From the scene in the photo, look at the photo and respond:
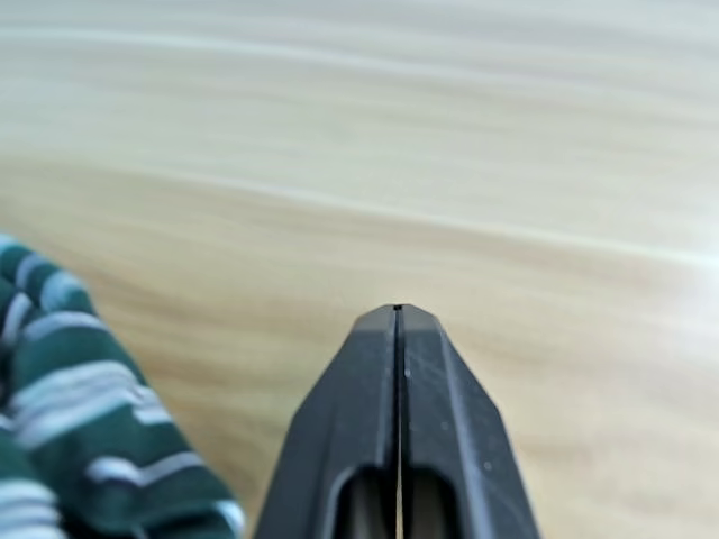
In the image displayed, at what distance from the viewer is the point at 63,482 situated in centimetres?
8.7

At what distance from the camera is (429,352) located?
6.8cm

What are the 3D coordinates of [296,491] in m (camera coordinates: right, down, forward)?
(-0.011, 0.031, 0.053)

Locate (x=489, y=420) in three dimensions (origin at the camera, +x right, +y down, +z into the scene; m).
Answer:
(0.021, 0.023, 0.059)

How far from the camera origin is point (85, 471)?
87 millimetres

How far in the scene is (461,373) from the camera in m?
0.065

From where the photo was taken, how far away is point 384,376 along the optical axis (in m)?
0.064

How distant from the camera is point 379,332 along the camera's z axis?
0.244ft

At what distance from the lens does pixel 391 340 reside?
0.073 metres

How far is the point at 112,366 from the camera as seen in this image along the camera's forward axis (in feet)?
0.326

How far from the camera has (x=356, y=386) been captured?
0.206 ft
